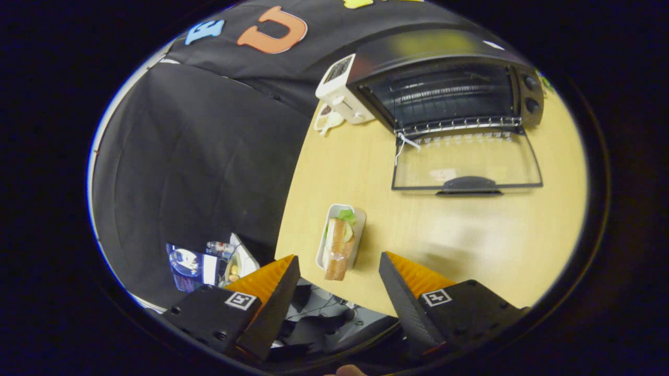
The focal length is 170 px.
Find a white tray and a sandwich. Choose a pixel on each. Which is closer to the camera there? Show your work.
White tray: at (337, 207), depth: about 37.5 cm
Sandwich: at (340, 236), depth: about 27.5 cm
Depths: 27.5 < 37.5
Closer to the camera: sandwich
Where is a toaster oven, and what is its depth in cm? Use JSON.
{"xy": [453, 152], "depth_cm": 25.9}
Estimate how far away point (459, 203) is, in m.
0.237
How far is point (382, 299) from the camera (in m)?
0.273
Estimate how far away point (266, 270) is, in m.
0.109
